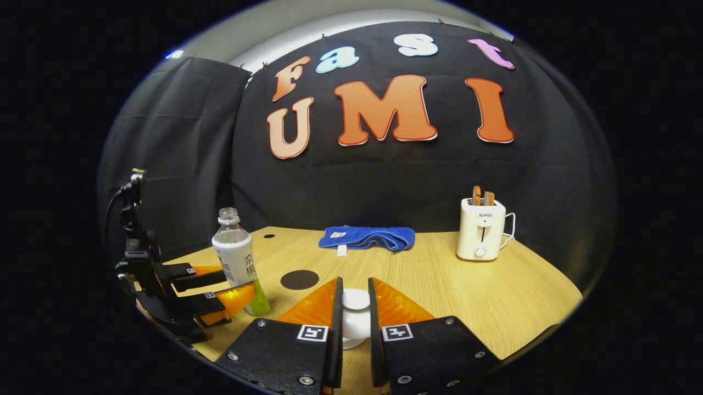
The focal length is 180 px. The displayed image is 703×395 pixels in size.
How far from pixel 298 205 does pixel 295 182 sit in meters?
0.119

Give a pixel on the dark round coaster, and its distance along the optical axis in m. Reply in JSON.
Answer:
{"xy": [299, 280], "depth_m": 0.375}

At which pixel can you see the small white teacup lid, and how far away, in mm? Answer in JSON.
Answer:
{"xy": [356, 308], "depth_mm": 104}

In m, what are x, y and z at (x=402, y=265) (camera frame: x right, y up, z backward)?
(0.130, -0.190, -0.420)

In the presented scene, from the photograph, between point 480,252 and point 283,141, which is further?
point 283,141

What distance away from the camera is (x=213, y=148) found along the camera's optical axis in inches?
29.30

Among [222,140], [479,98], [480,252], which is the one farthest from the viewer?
[222,140]

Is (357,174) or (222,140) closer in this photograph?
(357,174)

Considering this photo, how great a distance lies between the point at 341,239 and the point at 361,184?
242 mm

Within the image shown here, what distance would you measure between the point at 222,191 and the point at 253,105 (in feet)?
2.091

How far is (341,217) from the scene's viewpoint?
28.49 inches

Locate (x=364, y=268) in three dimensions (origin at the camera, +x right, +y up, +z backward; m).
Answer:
(0.029, -0.196, -0.423)

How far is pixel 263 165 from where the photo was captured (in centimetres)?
81.6

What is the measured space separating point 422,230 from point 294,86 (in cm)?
97.9

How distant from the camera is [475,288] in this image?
9.66 inches

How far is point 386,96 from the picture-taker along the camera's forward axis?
1.742 feet

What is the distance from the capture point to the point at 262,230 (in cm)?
83.9

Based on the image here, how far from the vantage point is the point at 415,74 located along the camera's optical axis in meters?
0.462

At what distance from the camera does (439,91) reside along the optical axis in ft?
1.462
